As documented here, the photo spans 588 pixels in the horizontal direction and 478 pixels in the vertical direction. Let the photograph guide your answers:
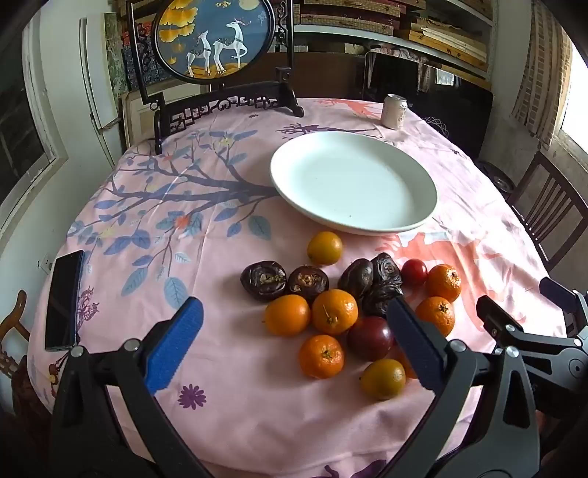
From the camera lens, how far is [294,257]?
0.25m

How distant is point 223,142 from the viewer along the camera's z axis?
1.421 ft

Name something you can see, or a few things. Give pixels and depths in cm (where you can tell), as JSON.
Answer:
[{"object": "empty white plate", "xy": [415, 184], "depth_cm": 32.5}, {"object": "dark purple plum", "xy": [369, 337], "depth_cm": 16.2}, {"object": "small red fruit", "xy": [414, 271], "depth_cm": 21.1}, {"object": "black phone", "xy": [64, 299]}, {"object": "dark stand", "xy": [217, 40]}, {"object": "drink can", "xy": [394, 111], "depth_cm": 48.0}]

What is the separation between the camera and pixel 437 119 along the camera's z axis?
1049 mm

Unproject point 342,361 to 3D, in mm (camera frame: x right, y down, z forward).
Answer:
(39, 103, 158)

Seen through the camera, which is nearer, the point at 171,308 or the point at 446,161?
the point at 171,308

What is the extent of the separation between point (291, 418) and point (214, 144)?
47.8cm

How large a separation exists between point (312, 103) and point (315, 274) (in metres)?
0.62

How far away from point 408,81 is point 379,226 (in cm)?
273.4

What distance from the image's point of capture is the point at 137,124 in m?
1.07

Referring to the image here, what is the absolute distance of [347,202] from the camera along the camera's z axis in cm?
30.4

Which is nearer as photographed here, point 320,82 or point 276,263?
point 276,263

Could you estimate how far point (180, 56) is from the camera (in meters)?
0.35

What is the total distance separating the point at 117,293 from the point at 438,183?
1.750ft

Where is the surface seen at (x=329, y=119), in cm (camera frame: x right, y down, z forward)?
(9.2, -29.7, 53.2)

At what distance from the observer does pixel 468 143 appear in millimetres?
1107

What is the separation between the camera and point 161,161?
412 mm

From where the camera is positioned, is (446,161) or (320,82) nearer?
(446,161)
